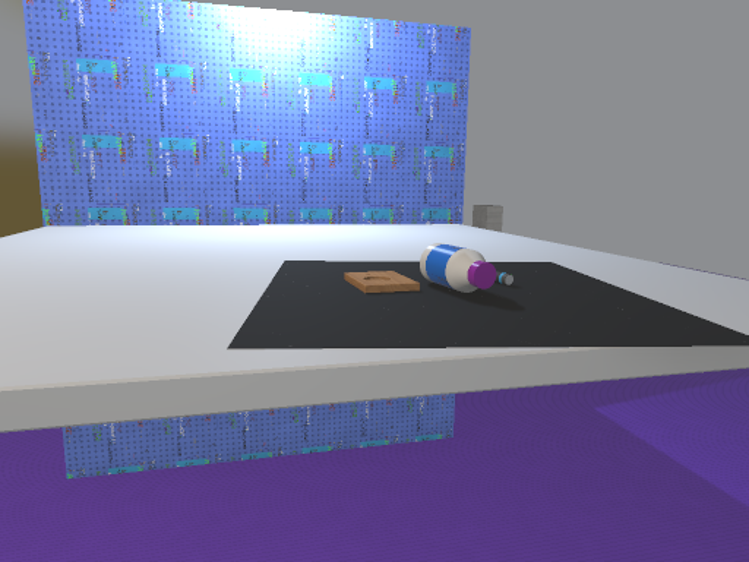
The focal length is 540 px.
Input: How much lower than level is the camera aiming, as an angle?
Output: 10°
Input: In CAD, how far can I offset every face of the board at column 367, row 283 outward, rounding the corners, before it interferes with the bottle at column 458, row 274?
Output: 2.1 centimeters
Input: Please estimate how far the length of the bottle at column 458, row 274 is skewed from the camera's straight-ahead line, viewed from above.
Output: 24°
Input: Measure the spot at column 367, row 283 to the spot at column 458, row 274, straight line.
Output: 10.5 centimeters
